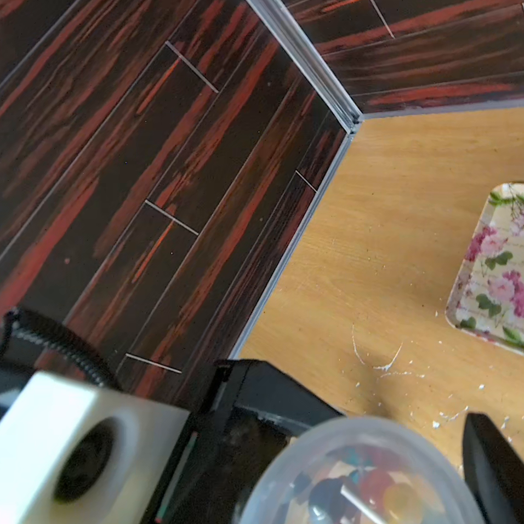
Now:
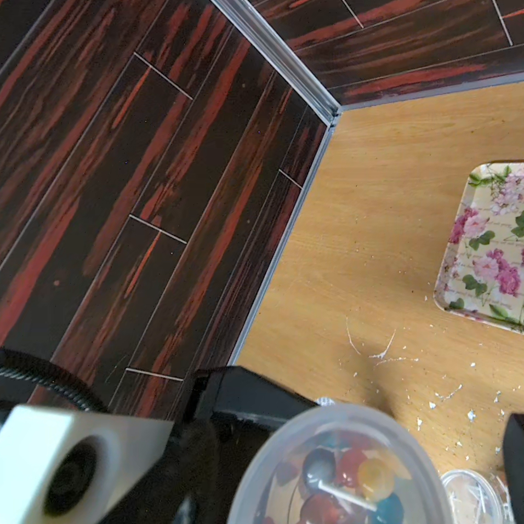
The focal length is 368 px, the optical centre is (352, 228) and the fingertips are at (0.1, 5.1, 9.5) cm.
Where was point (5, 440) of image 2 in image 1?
[20, 410]
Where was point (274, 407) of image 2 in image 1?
[298, 410]
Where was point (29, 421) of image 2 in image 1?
[47, 392]
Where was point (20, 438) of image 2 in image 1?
[36, 408]
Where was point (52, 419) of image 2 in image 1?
[74, 392]
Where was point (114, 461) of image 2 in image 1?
[131, 447]
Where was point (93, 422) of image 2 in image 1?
[115, 402]
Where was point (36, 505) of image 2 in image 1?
[48, 488]
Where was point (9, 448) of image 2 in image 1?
[24, 418]
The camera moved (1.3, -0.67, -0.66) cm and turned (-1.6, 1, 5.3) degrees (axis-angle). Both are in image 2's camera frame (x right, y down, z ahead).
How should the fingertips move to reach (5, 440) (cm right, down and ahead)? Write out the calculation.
Match in image 1: (20, 410)
Lens distortion: small
Without the rotation = (20, 410) rotated by (1.6, -1, -5.3) degrees = (31, 430)
Disparity in x = 31 - 5 = 26 px
Pixels from centre = 31 - 352 = -321 px
Depth = (focal length * move right - pixels from centre * move ahead) / disparity = (368 * 1.3 - (-321) * (-0.66)) / 26 = (478.4 - 211.86) / 26 = 266.54 / 26 = 10.3 cm
Right of the camera ≈ -9.8 cm
Down from the camera ≈ 5.6 cm
Offset = (right, down, depth) - fingertips = (-9.8, 5.6, 10.3) - (0.1, 5.1, 9.5) = (-9.9, 0.5, 0.8) cm
Between the fingers? no
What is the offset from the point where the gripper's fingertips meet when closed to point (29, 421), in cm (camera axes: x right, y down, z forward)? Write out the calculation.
Match in image 1: (47, 392)
Lens distortion: small
Without the rotation = (47, 392) rotated by (1.6, -1, -5.3) degrees = (56, 410)
Disparity in x = 56 - 29 = 27 px
Pixels from centre = 56 - 352 = -296 px
Depth = (focal length * move right - pixels from centre * move ahead) / disparity = (368 * 1.3 - (-296) * (-0.66)) / 27 = (478.4 - 195.36) / 27 = 283.04 / 27 = 10.5 cm
Right of the camera ≈ -9.3 cm
Down from the camera ≈ 5.2 cm
Offset = (right, down, depth) - fingertips = (-9.3, 5.2, 10.5) - (0.1, 5.1, 9.5) = (-9.4, 0.1, 1.0) cm
Between the fingers? no
